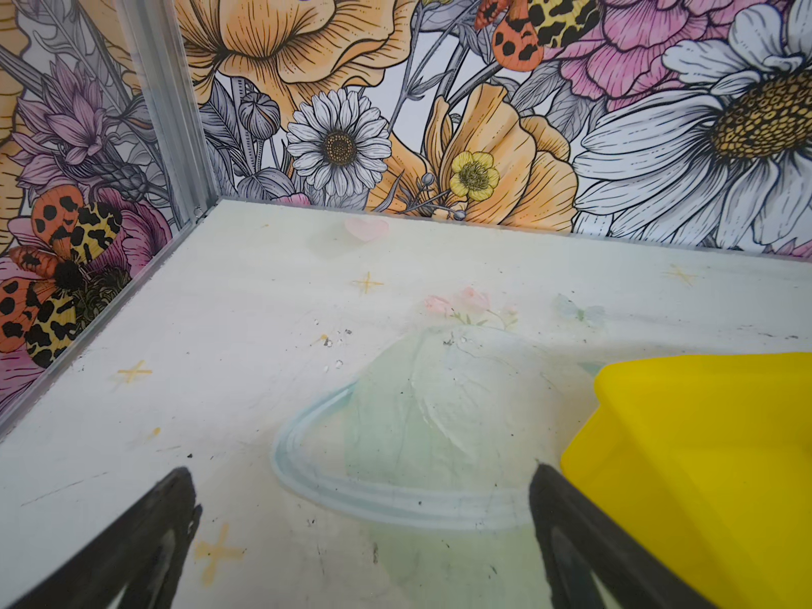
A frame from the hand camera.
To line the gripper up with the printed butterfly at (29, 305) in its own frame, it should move 269 millimeters to the left and 45 millimeters down.
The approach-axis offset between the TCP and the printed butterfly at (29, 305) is 186 millimeters.
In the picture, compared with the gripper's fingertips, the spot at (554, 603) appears lower.
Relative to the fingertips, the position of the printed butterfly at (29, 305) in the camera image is higher.
